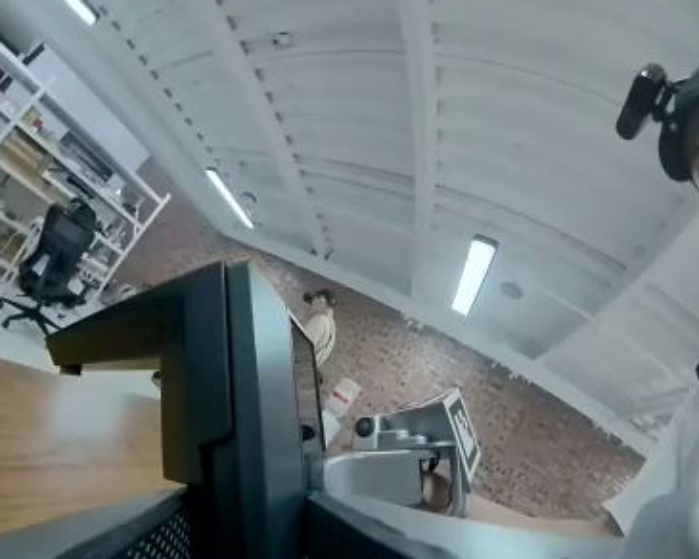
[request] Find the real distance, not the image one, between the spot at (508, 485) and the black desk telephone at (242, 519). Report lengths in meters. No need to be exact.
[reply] Approximately 3.8 meters
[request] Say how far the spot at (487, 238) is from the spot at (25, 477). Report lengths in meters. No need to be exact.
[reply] Approximately 2.5 meters
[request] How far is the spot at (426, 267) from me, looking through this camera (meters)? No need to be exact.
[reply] Approximately 3.5 meters
